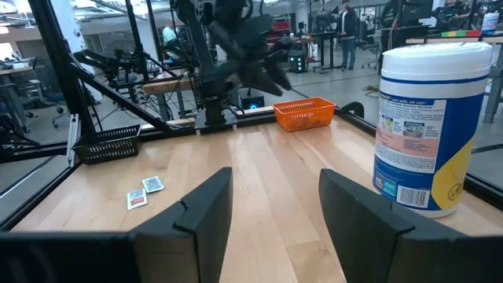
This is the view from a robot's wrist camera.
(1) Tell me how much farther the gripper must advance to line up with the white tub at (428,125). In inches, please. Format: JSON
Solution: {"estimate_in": 7.2}
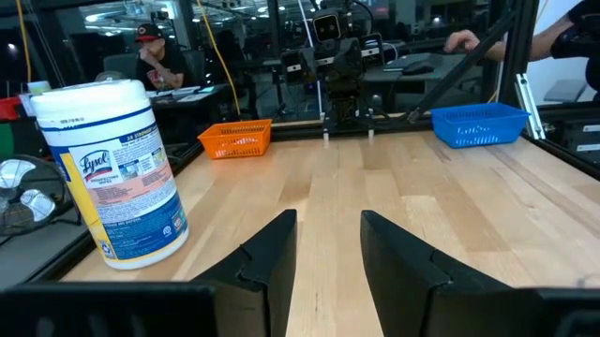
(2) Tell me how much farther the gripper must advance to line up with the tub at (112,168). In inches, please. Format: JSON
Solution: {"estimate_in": 8.0}
